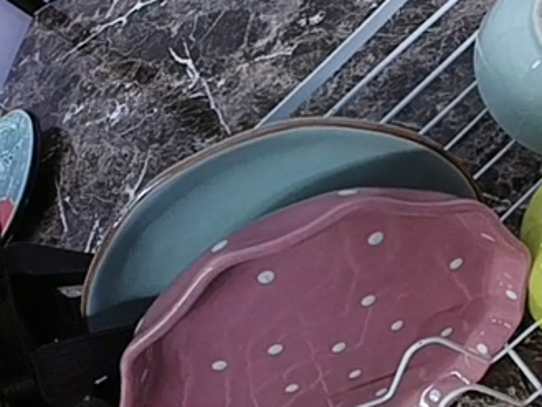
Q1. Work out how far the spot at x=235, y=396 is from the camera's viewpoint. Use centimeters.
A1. 22.6

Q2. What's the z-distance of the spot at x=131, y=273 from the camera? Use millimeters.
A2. 217

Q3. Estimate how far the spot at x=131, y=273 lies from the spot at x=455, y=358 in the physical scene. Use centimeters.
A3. 16.0

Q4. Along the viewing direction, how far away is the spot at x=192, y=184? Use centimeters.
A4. 19.9

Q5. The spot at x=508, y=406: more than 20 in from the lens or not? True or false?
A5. false

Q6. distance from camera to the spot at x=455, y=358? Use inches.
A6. 10.4

